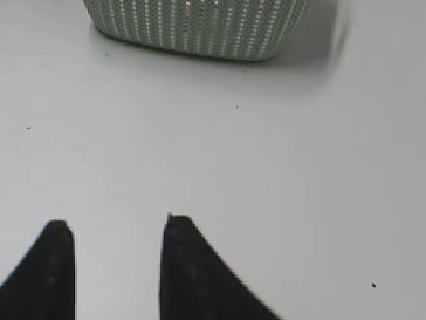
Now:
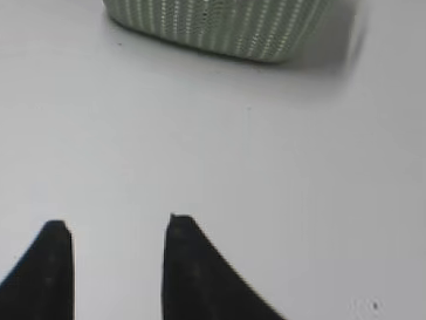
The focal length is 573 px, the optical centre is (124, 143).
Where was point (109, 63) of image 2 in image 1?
[98, 73]
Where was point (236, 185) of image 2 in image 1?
[230, 183]
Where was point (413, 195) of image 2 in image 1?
[406, 181]
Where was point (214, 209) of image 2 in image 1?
[209, 207]
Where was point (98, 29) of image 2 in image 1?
[86, 42]
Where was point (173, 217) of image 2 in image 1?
[171, 217]
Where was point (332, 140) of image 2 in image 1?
[323, 132]
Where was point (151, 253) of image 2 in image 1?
[148, 255]
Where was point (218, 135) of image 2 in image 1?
[209, 135]
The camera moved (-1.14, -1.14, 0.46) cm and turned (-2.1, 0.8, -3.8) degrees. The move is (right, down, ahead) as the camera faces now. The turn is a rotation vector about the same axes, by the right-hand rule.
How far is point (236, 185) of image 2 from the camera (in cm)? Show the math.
In image 1: (230, 183)
Lens distortion: small
Without the rotation = (230, 183) rotated by (2.1, -0.8, 3.8) degrees = (219, 169)
Shift in x = 219 − 236 = -17 px
Pixels from centre = 219 − 124 = 95 px
Depth = (focal length × move right − pixels from centre × move ahead) ÷ shift = (573 × (-1.14) − 95 × 0.46) ÷ (-17) = (-653.22 − 43.7) ÷ (-17) = -696.92 ÷ (-17) = 41.0 cm
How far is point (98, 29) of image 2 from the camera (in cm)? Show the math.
In image 1: (86, 42)
Lens distortion: small
Without the rotation = (86, 42) rotated by (2.1, -0.8, 3.8) degrees = (85, 18)
Shift in x = 85 − 98 = -13 px
Pixels from centre = 85 − 124 = -39 px
Depth = (focal length × move right − pixels from centre × move ahead) ÷ shift = (573 × (-1.14) − (-39) × 0.46) ÷ (-13) = (-653.22 − (-17.94)) ÷ (-13) = -635.28 ÷ (-13) = 48.9 cm
